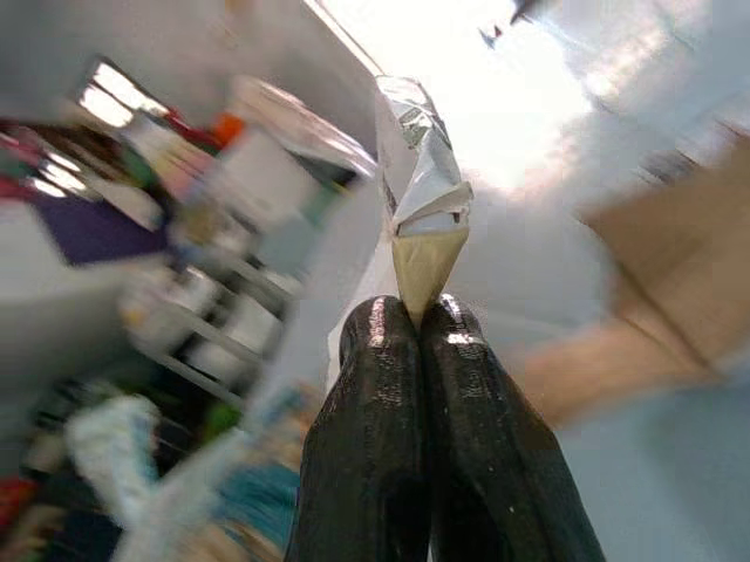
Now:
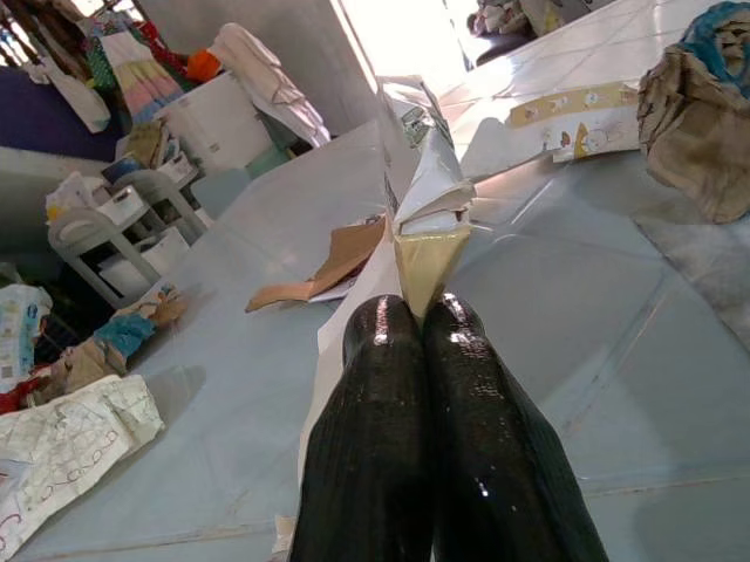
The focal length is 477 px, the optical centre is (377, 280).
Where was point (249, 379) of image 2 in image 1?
out of view
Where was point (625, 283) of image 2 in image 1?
out of view
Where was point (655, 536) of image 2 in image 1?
out of view
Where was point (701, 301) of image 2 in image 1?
out of view
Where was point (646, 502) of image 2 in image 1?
out of view
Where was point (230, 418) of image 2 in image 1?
out of view
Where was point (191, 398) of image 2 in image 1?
out of view
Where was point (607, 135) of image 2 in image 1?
out of view
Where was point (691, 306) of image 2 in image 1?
out of view
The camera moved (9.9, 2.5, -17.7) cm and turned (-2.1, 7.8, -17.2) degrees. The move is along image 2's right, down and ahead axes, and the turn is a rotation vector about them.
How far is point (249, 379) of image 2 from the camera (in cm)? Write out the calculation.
Same point in image 1: out of view, so can't triangulate
Depth by eye ≈ 28.4 cm
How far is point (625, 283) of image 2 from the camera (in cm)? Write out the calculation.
Same point in image 1: out of view, so can't triangulate
Depth by eye ≈ 20.0 cm
